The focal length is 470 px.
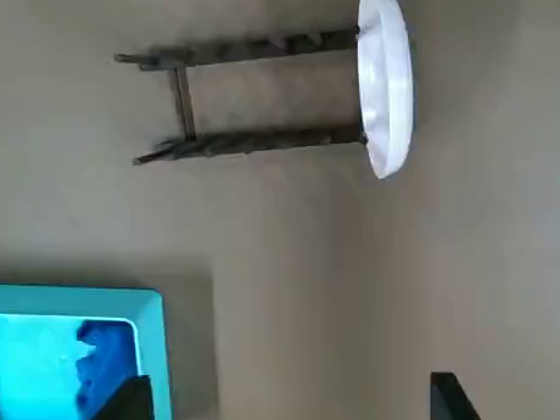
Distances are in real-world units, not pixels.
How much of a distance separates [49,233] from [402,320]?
0.486 metres

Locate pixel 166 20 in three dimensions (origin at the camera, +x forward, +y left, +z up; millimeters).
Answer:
(564, 132, 223)

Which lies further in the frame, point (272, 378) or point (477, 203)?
point (272, 378)

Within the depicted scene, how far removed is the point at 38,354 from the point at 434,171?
0.607 metres

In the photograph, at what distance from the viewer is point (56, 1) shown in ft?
1.894

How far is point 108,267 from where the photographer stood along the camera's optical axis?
656mm

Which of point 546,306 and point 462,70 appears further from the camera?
point 546,306

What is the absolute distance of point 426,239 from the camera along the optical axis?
58.4cm

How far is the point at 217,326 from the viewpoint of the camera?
0.657 meters

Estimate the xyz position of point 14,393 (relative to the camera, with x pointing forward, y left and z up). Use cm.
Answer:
(72.6, 39.0, -27.1)

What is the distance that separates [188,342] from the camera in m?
0.669

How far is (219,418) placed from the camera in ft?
2.277

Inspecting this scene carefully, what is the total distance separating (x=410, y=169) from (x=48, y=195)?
46.9 cm

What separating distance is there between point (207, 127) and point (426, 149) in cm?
26.8

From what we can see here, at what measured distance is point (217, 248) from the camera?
24.72 inches

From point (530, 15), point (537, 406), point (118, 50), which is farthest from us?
point (537, 406)

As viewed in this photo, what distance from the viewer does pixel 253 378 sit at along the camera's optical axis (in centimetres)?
66.9

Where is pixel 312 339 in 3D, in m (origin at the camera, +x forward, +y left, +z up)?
(0.641, -0.045, -0.176)

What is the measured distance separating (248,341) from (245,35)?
1.305 ft

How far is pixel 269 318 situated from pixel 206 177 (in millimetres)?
208

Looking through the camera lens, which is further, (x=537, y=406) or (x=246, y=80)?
(x=537, y=406)

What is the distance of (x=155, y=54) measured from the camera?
574 mm

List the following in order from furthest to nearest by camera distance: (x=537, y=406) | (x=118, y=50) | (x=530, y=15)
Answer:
(x=537, y=406), (x=118, y=50), (x=530, y=15)
